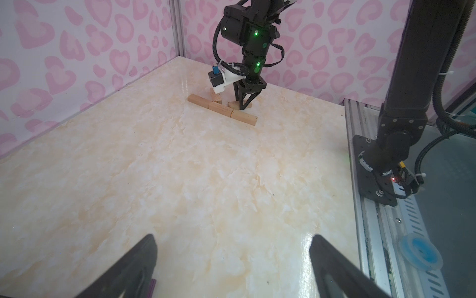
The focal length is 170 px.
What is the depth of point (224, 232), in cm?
29.5
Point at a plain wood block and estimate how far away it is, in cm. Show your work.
Position in the image: (194, 98)
Edge pixels: (188, 96), (208, 104)
Size in the image = √((208 - 188)² + (104 - 96)²) = 22 px
True size ≈ 7.0 cm
Depth = focal length × true size / size in the image = 170 × 7.0 / 22 = 54.1 cm
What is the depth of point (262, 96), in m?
0.60
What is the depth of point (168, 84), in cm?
58.8
